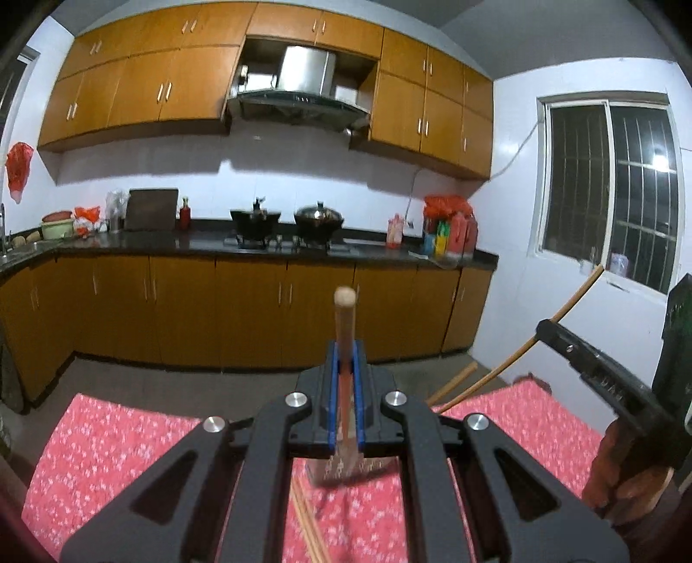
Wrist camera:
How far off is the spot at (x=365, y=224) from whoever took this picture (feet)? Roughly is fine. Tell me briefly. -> About 7ft from the camera.
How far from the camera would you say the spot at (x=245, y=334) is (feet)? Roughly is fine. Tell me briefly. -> Close to 5ft.
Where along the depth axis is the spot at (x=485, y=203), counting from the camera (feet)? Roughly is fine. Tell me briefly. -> 6ft or so.
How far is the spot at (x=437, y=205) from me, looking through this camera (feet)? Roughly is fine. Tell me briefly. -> It's roughly 7ft from the lens.
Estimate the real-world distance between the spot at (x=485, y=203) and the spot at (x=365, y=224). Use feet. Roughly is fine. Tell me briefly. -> My estimate is 3ft.
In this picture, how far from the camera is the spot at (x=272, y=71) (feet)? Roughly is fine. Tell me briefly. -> 5ft, roughly.
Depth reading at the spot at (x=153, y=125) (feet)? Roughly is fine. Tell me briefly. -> 4ft from the camera.
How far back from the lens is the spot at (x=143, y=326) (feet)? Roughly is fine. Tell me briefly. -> Around 4ft.
